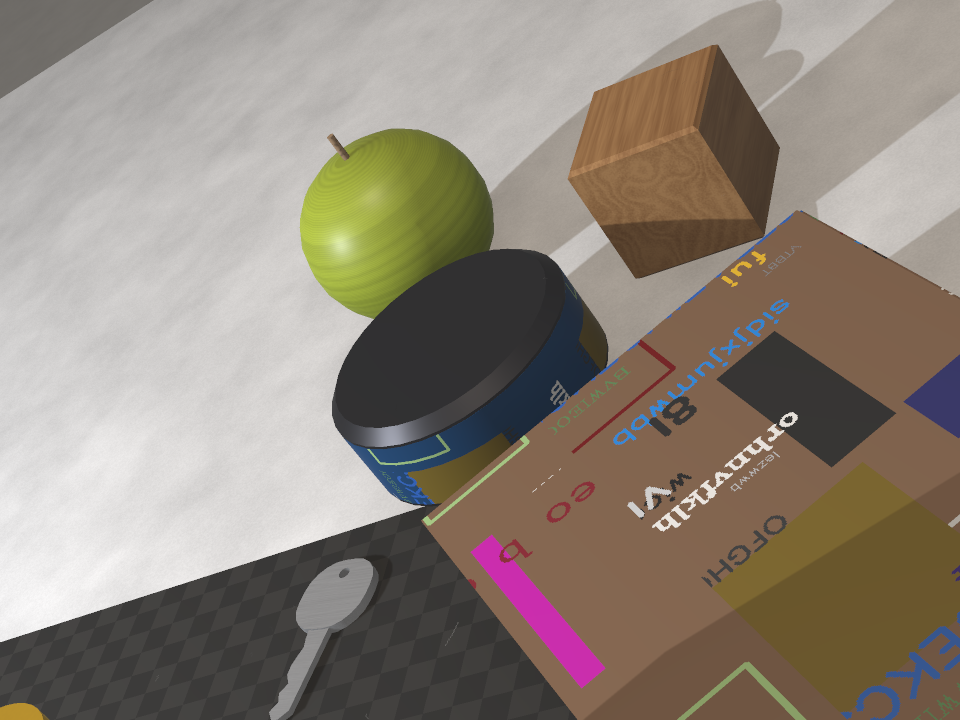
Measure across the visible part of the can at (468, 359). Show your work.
Real span ≈ 8.3 cm
Edges: (356, 453), (567, 278)
Span in the image = √((567 - 356)² + (453 - 278)²) = 274 px
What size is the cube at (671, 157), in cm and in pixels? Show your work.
Real span ≈ 6.4 cm
Edges: (638, 74), (710, 254)
Span in the image = √((710 - 638)² + (254 - 74)²) = 194 px
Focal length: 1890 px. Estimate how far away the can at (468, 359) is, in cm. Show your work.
Depth = focal length · real span / span in the image = 1890 · 8.3 / 274 = 57.3 cm
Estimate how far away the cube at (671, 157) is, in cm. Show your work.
Depth = focal length · real span / span in the image = 1890 · 6.4 / 194 = 62.4 cm
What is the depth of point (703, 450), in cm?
47.7
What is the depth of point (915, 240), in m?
0.55
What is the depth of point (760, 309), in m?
0.51
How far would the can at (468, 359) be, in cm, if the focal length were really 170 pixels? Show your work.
Depth = focal length · real span / span in the image = 170 · 8.3 / 274 = 5.1 cm
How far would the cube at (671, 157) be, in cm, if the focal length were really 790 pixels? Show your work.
Depth = focal length · real span / span in the image = 790 · 6.4 / 194 = 26.1 cm
